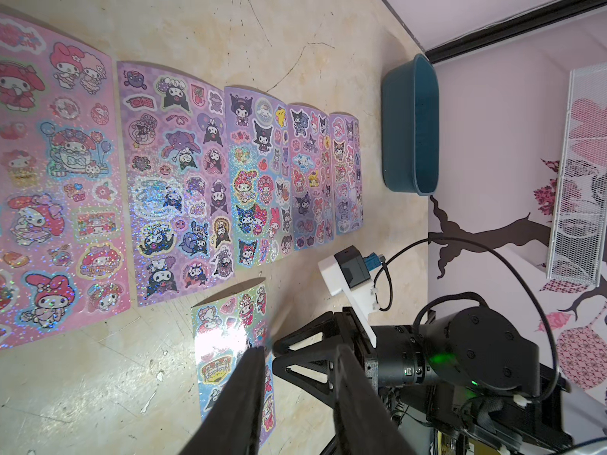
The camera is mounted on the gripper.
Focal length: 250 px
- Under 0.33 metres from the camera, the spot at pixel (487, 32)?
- nope
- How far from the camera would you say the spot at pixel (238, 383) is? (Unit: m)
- 0.075 metres
